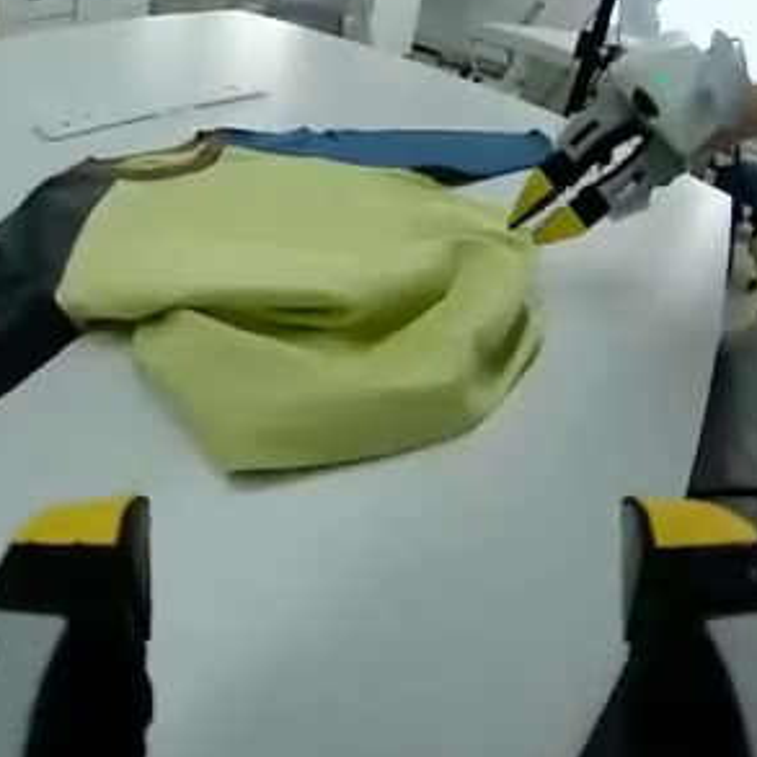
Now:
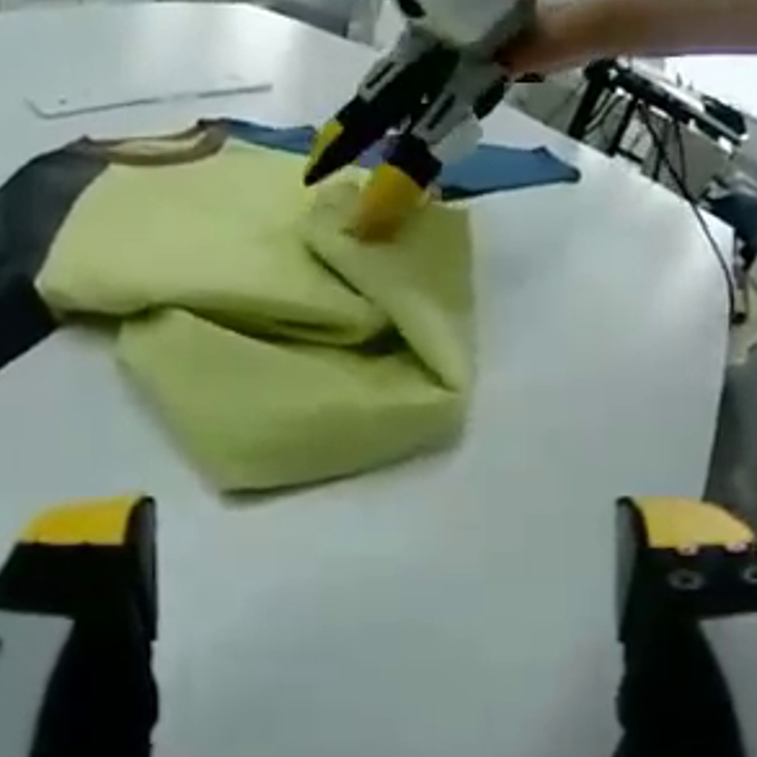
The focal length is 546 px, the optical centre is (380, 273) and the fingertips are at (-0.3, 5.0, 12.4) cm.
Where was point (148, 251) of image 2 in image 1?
[158, 259]
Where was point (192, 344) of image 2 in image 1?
[201, 343]
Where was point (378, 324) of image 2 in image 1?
[378, 304]
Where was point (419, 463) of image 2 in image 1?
[430, 440]
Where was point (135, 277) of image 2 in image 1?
[147, 284]
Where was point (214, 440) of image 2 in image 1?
[228, 430]
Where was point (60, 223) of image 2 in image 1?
[74, 240]
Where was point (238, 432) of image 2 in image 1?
[251, 422]
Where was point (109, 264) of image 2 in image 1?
[123, 274]
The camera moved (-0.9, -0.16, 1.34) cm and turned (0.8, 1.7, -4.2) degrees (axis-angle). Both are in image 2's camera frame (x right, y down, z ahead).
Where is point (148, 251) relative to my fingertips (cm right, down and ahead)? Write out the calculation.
In image 1: (158, 259)
Lens distortion: too large to triangulate
Depth ≈ 28.2 cm
Right of the camera ≈ -12.8 cm
Down from the camera ≈ -1.2 cm
Offset = (right, down, depth) - fingertips = (-12.8, -1.2, 28.2) - (-0.3, 5.0, 12.4) = (-12.5, -6.2, 15.8) cm
Between the fingers? no
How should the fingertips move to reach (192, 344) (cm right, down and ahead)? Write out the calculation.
In image 1: (201, 343)
Lens distortion: too large to triangulate
Depth ≈ 22.8 cm
Right of the camera ≈ -8.2 cm
Down from the camera ≈ 3.1 cm
Offset = (right, down, depth) - fingertips = (-8.2, 3.1, 22.8) - (-0.3, 5.0, 12.4) = (-7.9, -1.9, 10.4) cm
Between the fingers? no
